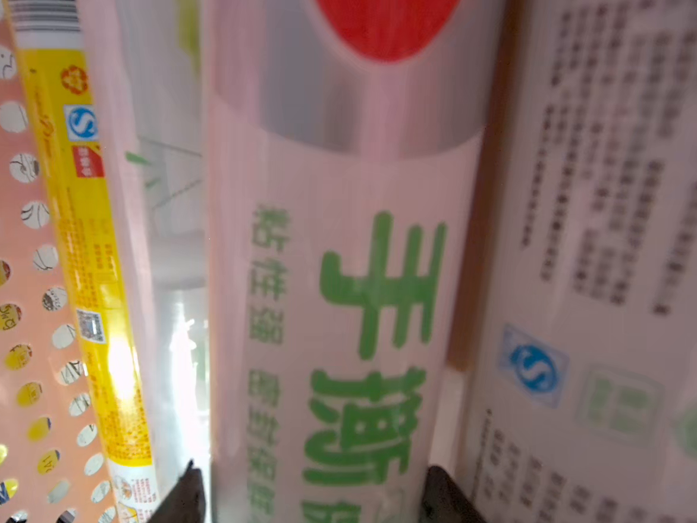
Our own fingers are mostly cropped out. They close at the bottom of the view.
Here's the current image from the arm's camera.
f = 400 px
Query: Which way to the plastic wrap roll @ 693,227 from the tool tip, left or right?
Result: The plastic wrap roll @ 693,227? right.
